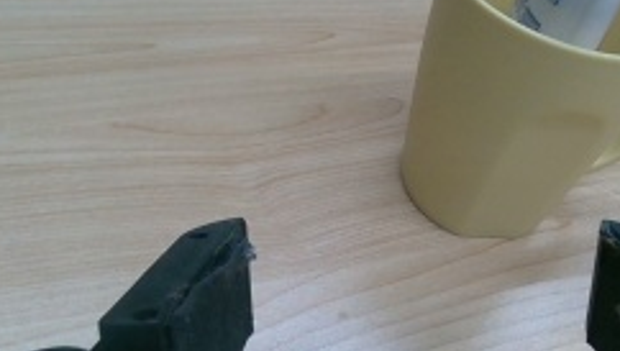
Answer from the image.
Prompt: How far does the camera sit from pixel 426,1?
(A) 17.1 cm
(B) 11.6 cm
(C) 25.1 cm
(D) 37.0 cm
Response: D

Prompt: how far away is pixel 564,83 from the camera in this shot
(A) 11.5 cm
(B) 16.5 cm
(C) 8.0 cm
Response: B

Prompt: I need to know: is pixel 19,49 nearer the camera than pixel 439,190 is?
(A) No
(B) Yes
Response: A

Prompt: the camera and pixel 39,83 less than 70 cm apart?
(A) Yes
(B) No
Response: A

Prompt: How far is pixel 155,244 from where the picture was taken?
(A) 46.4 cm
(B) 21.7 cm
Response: B

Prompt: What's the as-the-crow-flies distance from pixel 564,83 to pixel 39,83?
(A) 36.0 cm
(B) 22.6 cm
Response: B

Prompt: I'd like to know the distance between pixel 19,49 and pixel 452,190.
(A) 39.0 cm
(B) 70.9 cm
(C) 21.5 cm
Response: C

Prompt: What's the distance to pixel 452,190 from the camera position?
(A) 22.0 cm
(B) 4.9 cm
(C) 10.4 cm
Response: A

